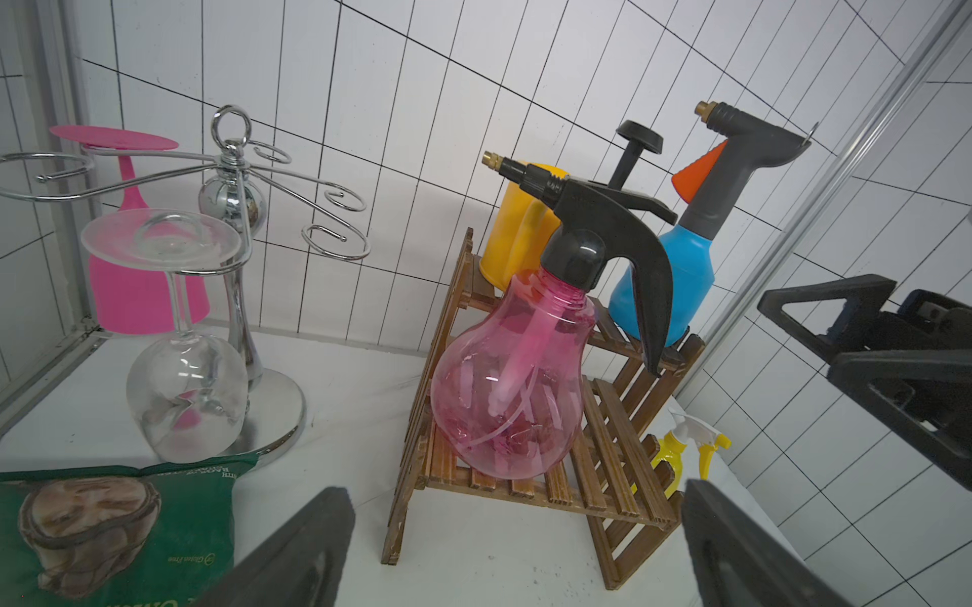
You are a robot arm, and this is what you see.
Move the end effector until it points at the green crisp bag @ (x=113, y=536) — how far in each direction, sideways and vertical? Reply in plain English. Answer: 28 cm left and 16 cm down.
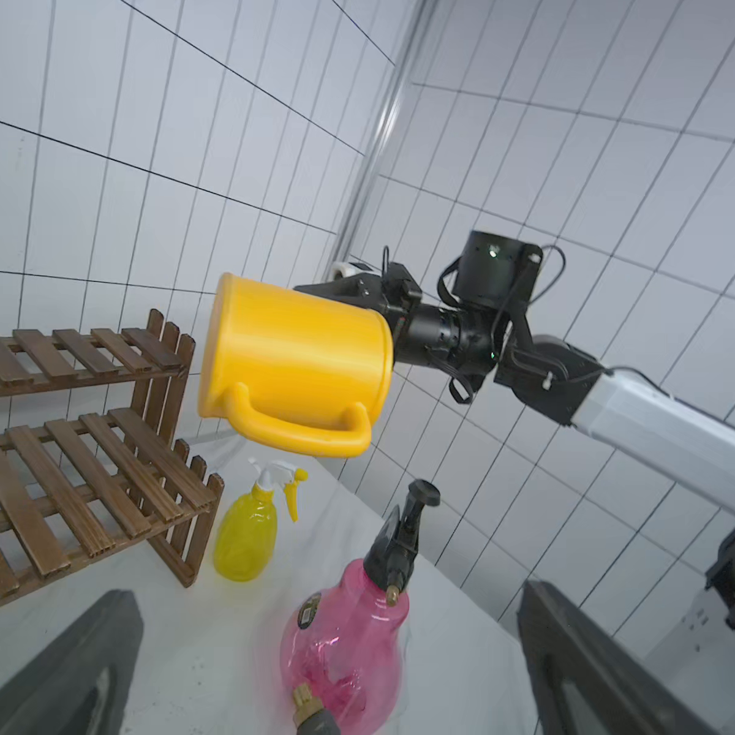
Move the end effector until it points at the pink sprayer — how far in each direction, sideways and vertical? Reply in plain English. Answer: 3 cm right and 36 cm down.
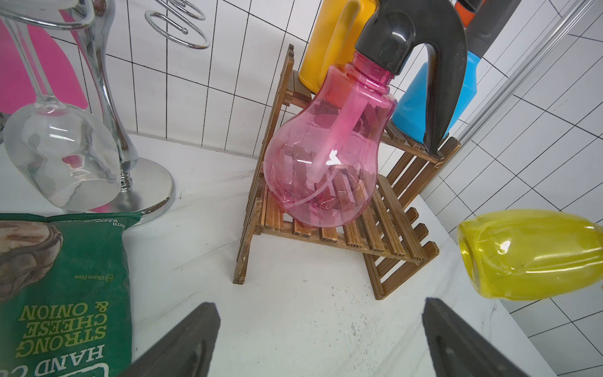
Move the end effector until it points at the green crisp bag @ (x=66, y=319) — how far in each direction, sideways and vertical? Reply in plain English. Answer: 25 cm left and 12 cm down.
